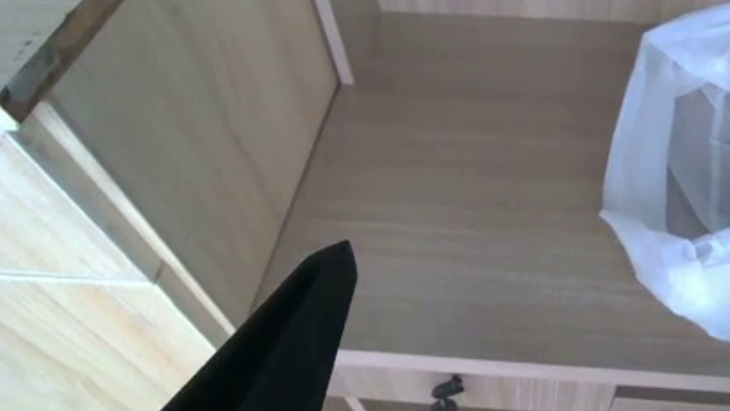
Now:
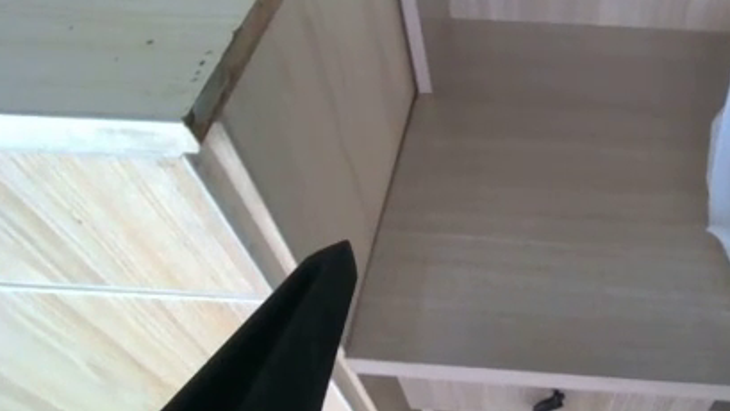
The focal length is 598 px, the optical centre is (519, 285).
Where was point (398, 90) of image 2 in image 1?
[315, 81]
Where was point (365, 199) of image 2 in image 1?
[266, 186]
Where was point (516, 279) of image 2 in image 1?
[418, 266]
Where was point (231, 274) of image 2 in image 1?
[96, 255]
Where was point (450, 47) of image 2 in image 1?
[377, 39]
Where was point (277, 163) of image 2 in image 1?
[135, 146]
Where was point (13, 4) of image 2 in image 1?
out of view
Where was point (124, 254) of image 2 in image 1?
out of view
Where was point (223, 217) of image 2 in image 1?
[68, 196]
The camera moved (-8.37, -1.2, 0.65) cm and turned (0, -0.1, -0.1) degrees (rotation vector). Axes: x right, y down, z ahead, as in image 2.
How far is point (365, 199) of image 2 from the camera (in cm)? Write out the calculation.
Same point in image 1: (266, 186)
Lens distortion: small
Corrected for the turn = (266, 186) rotated by (0, 0.1, 0.1) degrees = (267, 186)
Disparity in x = 267 - 365 = -98 px
Pixels from centre = 267 - 519 = -252 px
Depth = (focal length × move right - pixels from centre × move ahead) / disparity = (598 × (-8.37) - (-252) × 0.65) / (-98) = (-5005.26 - (-163.8)) / (-98) = -4841.46 / (-98) = 49.4 cm
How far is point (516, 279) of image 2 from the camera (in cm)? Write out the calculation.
Same point in image 1: (418, 266)
Lens distortion: small
Corrected for the turn = (418, 266) rotated by (0, 0.1, 0.1) degrees = (419, 266)
Disparity in x = 419 - 516 = -97 px
Pixels from centre = 419 - 519 = -100 px
Depth = (focal length × move right - pixels from centre × move ahead) / disparity = (598 × (-8.37) - (-100) × 0.65) / (-97) = (-5005.26 - (-65)) / (-97) = -4940.26 / (-97) = 50.9 cm
